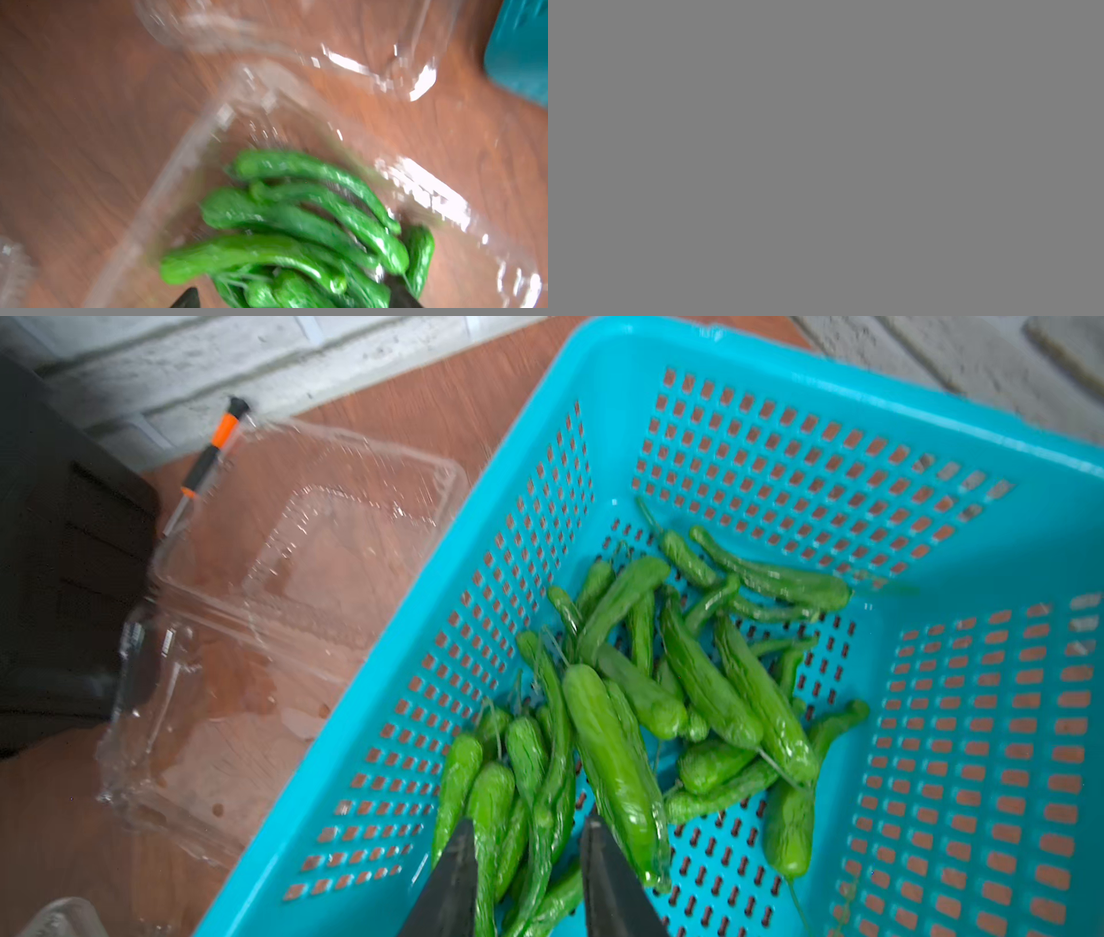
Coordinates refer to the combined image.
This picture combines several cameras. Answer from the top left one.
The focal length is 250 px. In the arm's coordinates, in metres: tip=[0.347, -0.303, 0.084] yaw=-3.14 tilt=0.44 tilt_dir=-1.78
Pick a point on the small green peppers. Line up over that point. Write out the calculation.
Small green peppers: at (292, 230)
Going straight down, the gripper lands at: (292, 248)
Offset right in the picture ~ 0.001 m
Offset up in the picture ~ 0.006 m
Picture right, in the arm's axes = (cos(yaw), sin(yaw)) = (cos(-3.14), sin(-3.14)) = (-1.000, -0.002)
Picture up, in the arm's axes = (-sin(yaw), cos(yaw)) = (0.002, -1.000)
Move = offset right * picture right + offset up * picture up = 0.001 * (-1.000, -0.002) + 0.006 * (0.002, -1.000) = (-0.001, -0.006) m
Target = tip + move = (0.347, -0.303) + (-0.001, -0.006) = (0.346, -0.309) m
Length of the move = sqrt((-0.001)**2 + (-0.006)**2) = 0.006 m
Lined up to begin with (within 0.02 m)? 0.006 < 0.02, so yes
